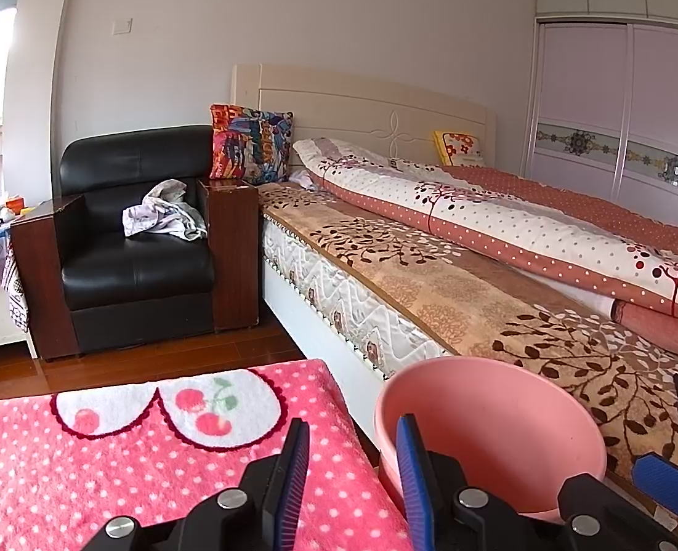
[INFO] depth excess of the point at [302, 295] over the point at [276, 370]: 71.6 cm
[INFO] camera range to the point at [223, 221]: 126.8 cm
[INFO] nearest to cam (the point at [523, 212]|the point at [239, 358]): The point at [523, 212]
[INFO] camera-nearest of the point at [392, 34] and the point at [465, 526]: The point at [465, 526]
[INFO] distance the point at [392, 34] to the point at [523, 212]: 184.4 cm
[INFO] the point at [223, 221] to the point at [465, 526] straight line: 129.8 cm
